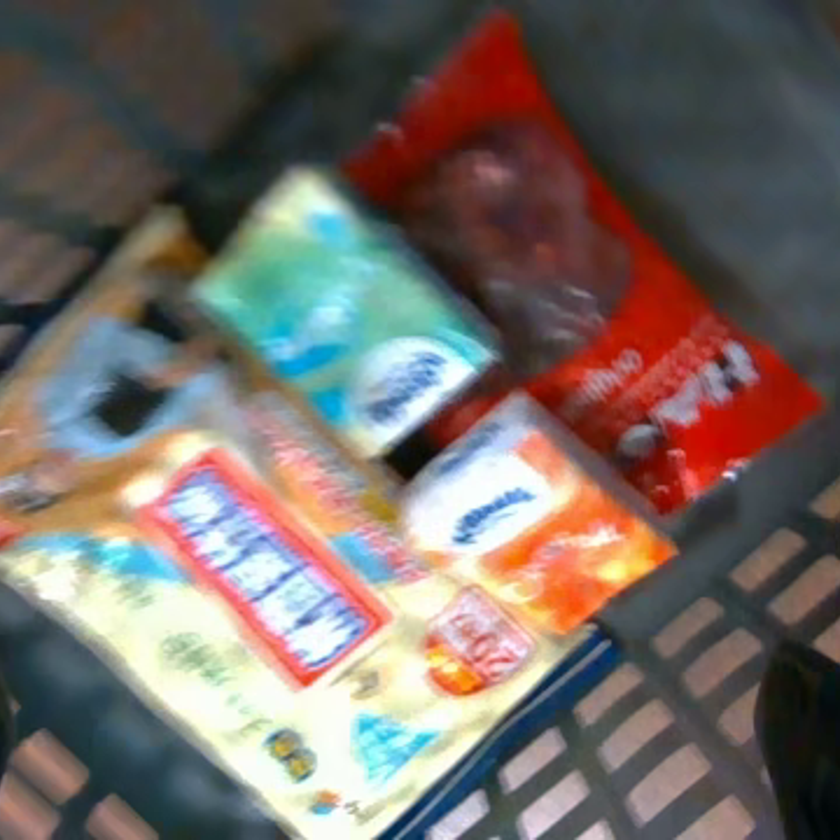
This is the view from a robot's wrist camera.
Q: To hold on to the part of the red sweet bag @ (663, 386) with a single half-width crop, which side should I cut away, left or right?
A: left
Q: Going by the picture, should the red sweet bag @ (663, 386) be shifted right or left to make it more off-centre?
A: right
